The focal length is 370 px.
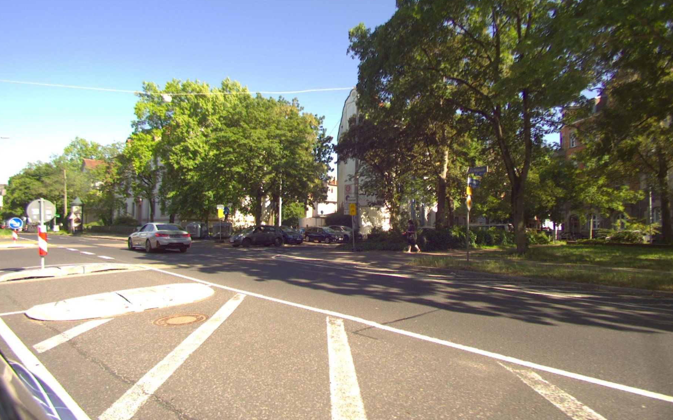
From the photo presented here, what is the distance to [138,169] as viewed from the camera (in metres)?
40.3

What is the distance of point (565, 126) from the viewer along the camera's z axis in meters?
17.8

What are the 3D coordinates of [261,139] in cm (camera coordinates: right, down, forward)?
(-516, -473, 2527)

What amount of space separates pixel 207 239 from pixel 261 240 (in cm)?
1169

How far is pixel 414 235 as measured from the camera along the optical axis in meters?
18.7

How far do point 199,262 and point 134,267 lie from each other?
267 centimetres

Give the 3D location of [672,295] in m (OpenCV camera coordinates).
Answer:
(7.67, 1.89, 8.44)

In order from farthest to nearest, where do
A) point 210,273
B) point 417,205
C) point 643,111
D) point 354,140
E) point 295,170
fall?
point 417,205 > point 295,170 > point 354,140 > point 643,111 > point 210,273

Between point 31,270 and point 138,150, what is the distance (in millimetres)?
31660

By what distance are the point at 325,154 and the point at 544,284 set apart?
2091 inches

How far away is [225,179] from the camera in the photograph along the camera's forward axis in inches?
1166

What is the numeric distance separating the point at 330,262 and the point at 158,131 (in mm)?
38725

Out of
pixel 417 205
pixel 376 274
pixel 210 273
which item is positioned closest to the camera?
pixel 210 273

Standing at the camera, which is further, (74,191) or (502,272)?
(74,191)

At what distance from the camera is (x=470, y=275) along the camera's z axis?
1181cm

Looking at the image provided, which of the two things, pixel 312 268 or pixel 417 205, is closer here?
pixel 312 268

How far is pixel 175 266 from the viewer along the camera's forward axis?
1251 cm

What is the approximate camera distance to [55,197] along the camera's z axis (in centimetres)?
6159

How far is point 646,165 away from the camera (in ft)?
86.1

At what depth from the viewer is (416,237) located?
1873 cm

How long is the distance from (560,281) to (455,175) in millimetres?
12788

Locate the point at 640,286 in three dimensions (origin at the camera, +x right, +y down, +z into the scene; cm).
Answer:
(744, 183, 906)
